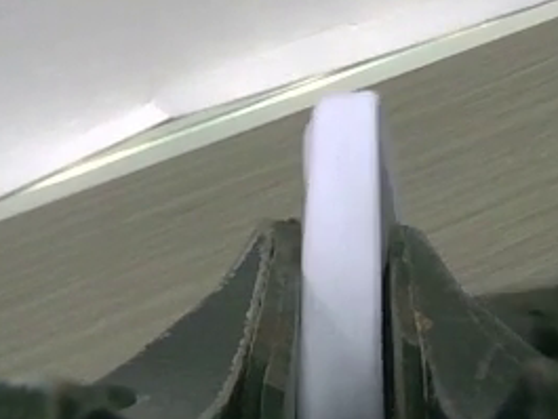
How far does point column 426, row 57 lie from the point of view of this shot (centimeters)?
=> 54.7 cm
Is point column 497, row 211 set back farther from the camera than point column 462, row 28? Answer yes or no.
=> no
Please tell me whether point column 323, row 245 or point column 125, row 323 is farther from the camera.
=> point column 125, row 323
Find the depth of point column 413, row 104. Report lengths in centimeters.
=> 52.3 cm
